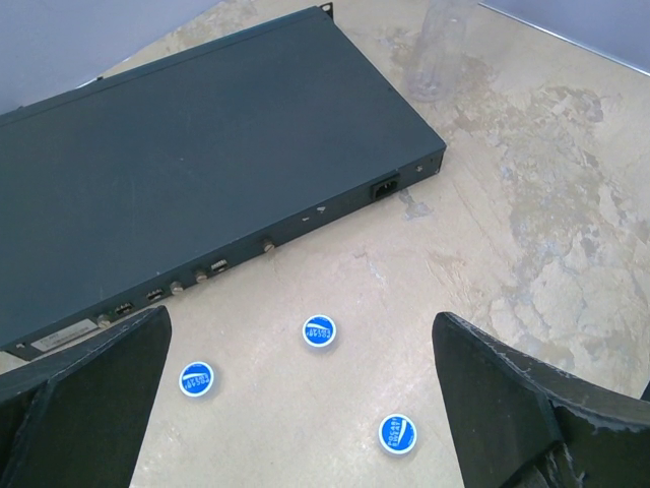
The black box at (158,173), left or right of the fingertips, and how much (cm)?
Just about 15.6 cm left.
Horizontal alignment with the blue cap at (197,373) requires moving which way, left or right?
Left for the blue cap at (197,373).
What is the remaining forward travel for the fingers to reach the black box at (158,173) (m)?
0.267 m from the fingertips.
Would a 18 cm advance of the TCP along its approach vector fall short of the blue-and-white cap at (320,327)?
no
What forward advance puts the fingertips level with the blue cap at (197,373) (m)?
The blue cap at (197,373) is 0.083 m ahead.
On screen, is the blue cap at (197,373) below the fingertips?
Yes.
